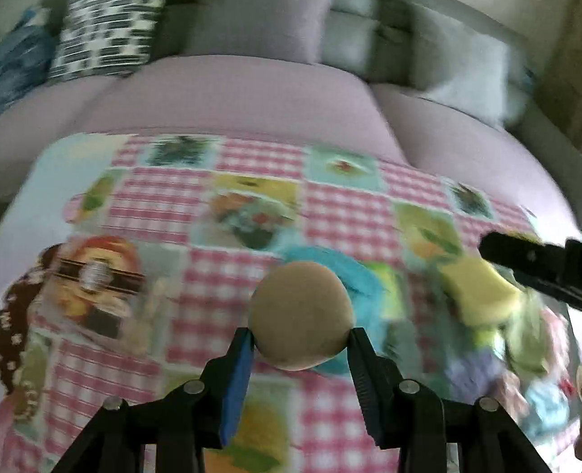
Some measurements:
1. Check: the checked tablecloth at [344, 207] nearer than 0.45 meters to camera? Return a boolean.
True
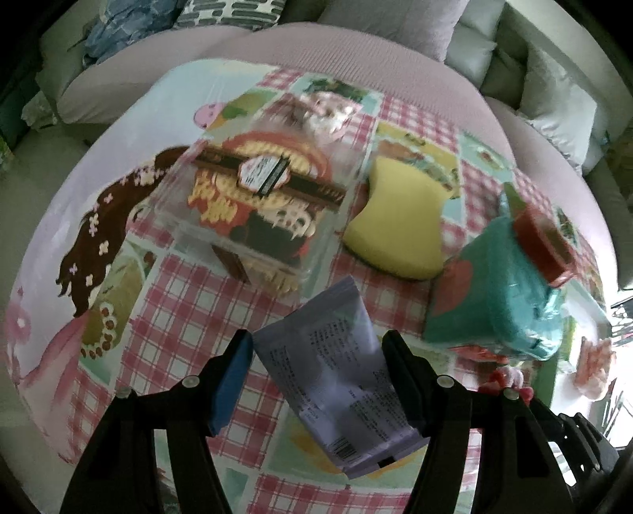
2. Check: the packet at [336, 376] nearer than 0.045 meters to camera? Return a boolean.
False
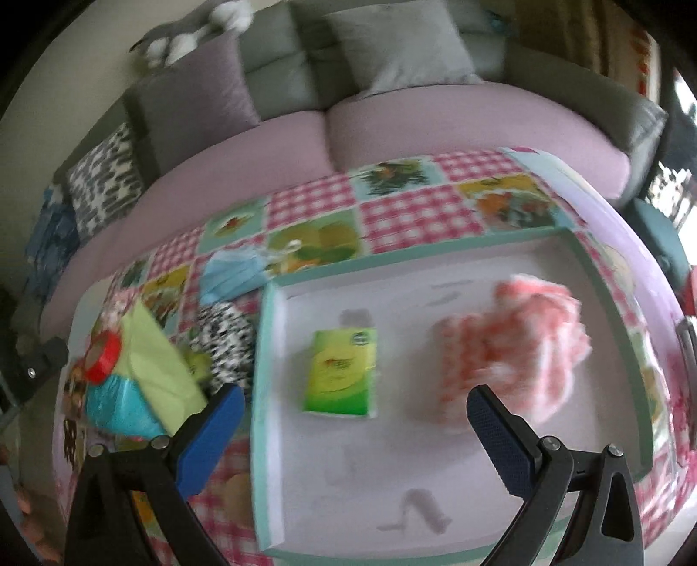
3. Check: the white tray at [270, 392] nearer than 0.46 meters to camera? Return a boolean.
True
